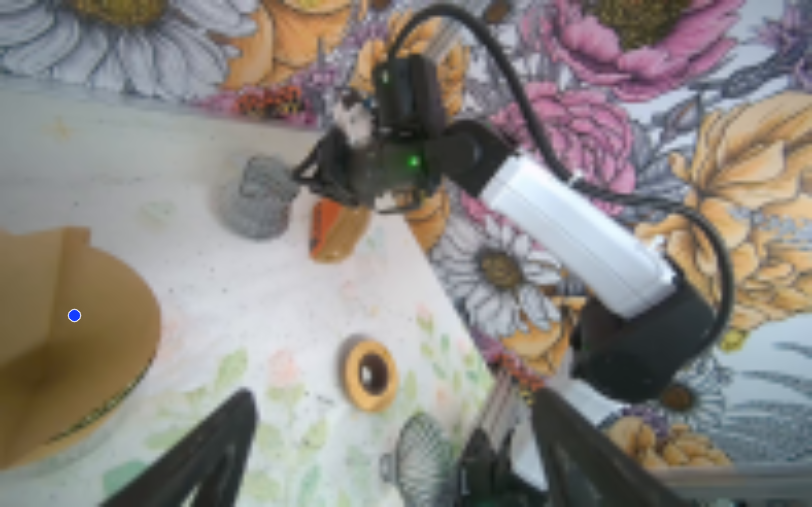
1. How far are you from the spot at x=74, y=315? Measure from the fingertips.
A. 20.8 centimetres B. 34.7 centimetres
A
